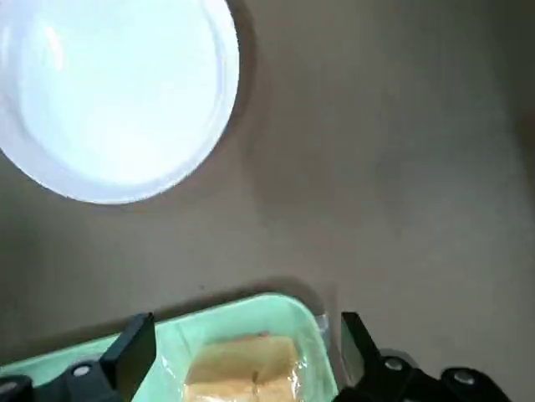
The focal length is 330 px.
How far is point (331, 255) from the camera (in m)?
0.237
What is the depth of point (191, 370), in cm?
22.5
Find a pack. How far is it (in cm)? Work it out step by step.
Pixel: (242, 368)
Endpoints: (190, 368), (301, 368)
Span in pixels = 301 − 190 = 111 px
Real span ≈ 7.8 cm
Depth = focal length × real span / span in pixels = 330 × 7.8 / 111 = 23.2 cm
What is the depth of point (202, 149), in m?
0.218
